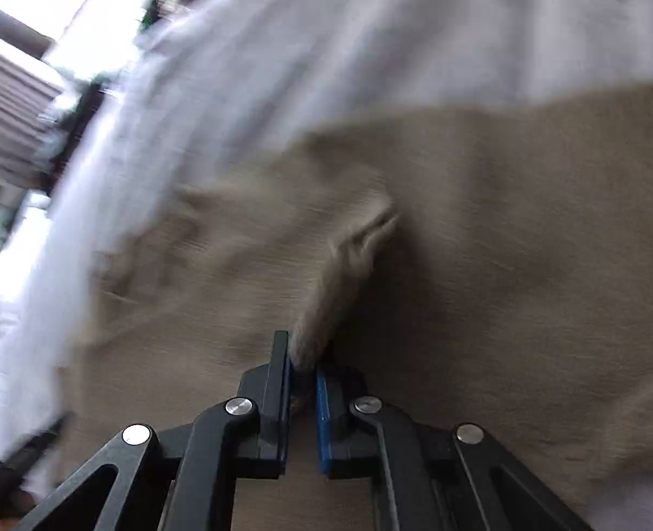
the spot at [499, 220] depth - 106 mm
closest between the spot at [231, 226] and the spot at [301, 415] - the spot at [301, 415]
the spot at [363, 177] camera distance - 141 mm
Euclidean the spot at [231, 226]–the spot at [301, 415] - 109 mm
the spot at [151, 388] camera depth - 181 mm
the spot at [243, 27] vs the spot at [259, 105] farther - the spot at [243, 27]
